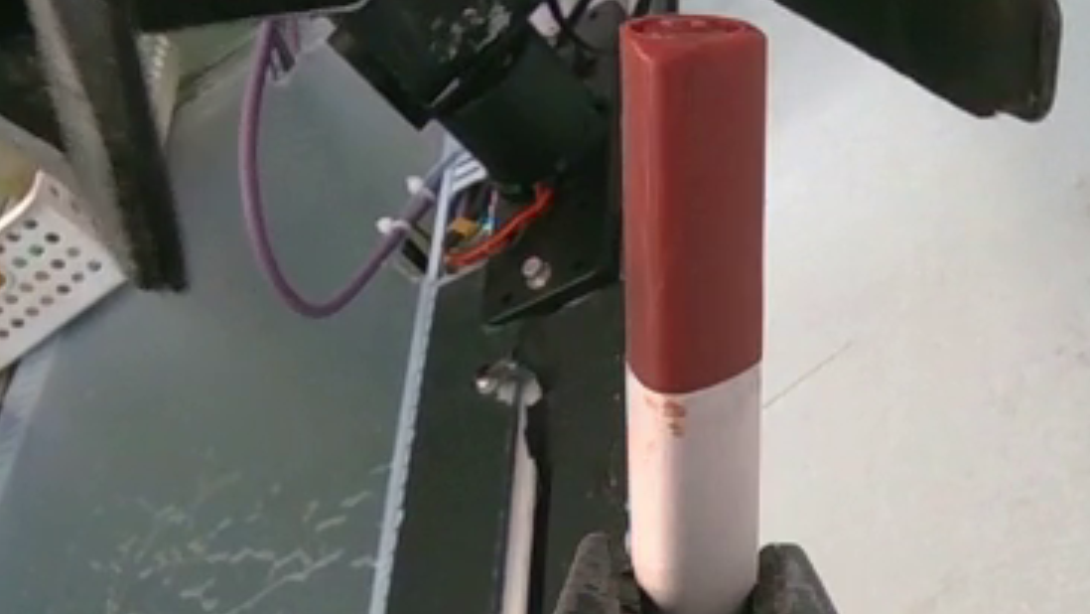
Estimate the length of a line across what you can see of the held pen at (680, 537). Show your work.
Real size ≈ 1.2 cm
Edge pixels: (626, 537), (757, 537)
Apparent size = 757 - 626 = 131 px
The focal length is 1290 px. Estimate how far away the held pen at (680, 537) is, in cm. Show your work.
Distance = focal length · real size / apparent size = 1290 · 1.2 / 131 = 11.8 cm
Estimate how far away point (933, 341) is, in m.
0.44
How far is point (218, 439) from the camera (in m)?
0.66
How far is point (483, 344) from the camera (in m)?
0.58
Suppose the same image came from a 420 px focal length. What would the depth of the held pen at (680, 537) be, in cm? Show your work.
Distance = focal length · real size / apparent size = 420 · 1.2 / 131 = 3.8 cm
